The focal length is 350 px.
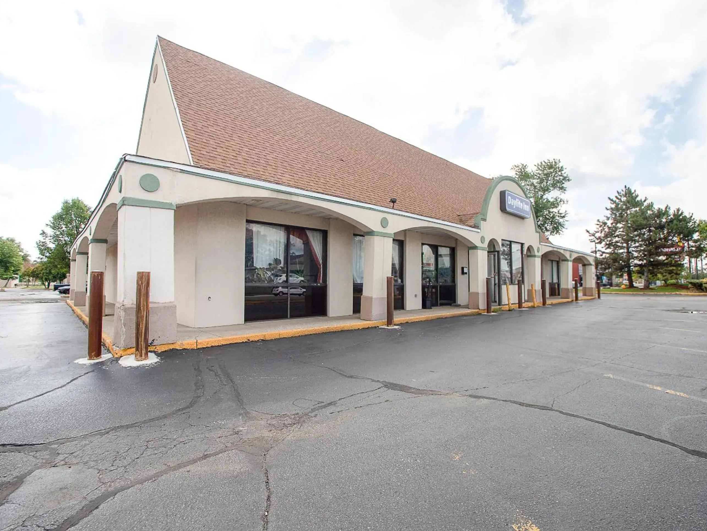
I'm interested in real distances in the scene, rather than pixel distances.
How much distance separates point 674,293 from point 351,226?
36.6 metres

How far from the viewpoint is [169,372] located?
5.79 m

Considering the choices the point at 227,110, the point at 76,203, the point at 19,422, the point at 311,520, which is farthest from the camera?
the point at 76,203

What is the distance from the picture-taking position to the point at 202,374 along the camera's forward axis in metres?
5.69

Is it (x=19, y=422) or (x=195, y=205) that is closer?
(x=19, y=422)

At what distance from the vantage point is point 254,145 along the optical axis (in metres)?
10.8

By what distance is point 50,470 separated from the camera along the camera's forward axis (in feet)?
9.61

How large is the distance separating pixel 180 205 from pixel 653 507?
9.75 meters

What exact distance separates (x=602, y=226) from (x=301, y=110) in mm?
47643

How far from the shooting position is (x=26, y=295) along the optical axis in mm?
36178

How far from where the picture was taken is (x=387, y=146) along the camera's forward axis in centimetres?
1829

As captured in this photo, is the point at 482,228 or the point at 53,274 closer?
the point at 482,228

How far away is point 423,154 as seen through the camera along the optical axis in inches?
824

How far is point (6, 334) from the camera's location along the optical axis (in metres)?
9.84

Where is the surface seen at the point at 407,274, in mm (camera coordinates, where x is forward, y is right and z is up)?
(15343, 2390, -384)

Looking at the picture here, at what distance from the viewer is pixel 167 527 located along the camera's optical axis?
7.38 feet

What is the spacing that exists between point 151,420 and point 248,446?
1396mm

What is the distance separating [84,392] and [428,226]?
11.7m

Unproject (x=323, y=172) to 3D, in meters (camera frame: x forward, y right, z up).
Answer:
(11.98, -1.02, 3.20)

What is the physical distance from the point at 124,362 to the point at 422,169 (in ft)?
53.6

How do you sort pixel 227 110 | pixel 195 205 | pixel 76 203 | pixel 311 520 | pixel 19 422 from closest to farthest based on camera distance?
pixel 311 520 → pixel 19 422 → pixel 195 205 → pixel 227 110 → pixel 76 203

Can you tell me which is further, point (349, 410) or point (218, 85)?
point (218, 85)

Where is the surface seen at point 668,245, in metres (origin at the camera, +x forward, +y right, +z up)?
(38.16, 34.87, 2.28)
